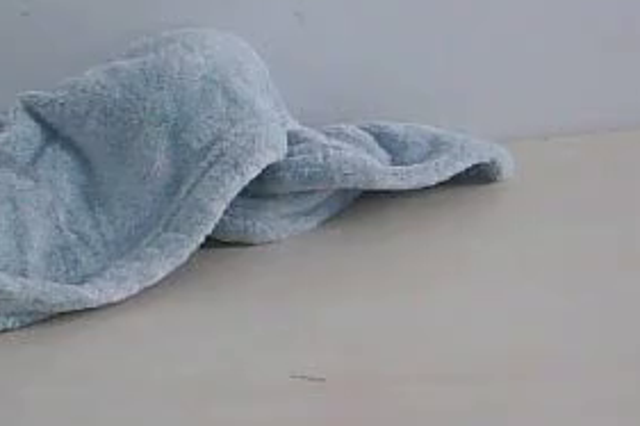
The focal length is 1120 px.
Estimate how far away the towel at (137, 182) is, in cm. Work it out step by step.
True size ≈ 12.1 cm
Edge pixels: (108, 62), (161, 281)
Size in the image = √((161 − 108)² + (281 − 62)²) = 225 px
Depth = focal length × true size ÷ size in the image = 1120 × 12.1 ÷ 225 = 60.2 cm
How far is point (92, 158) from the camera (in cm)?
59.8
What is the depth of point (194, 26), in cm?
65.7
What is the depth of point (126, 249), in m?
0.589
